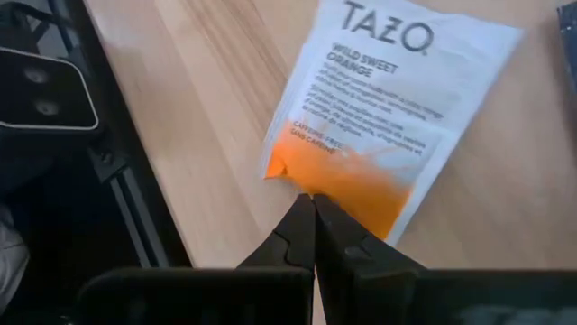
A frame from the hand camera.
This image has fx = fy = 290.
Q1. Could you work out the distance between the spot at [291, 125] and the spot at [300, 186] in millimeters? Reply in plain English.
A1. I get 24 millimetres.

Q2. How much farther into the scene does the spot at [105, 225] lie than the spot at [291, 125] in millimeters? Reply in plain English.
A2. By about 53 millimetres.

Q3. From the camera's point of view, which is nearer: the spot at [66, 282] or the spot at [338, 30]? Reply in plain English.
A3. Should be the spot at [338, 30].

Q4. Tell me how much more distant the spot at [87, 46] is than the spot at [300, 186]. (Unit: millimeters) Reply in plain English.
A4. Depth difference is 56 millimetres.

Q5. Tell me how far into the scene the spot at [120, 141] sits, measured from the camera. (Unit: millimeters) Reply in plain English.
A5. It's roughly 156 millimetres from the lens.

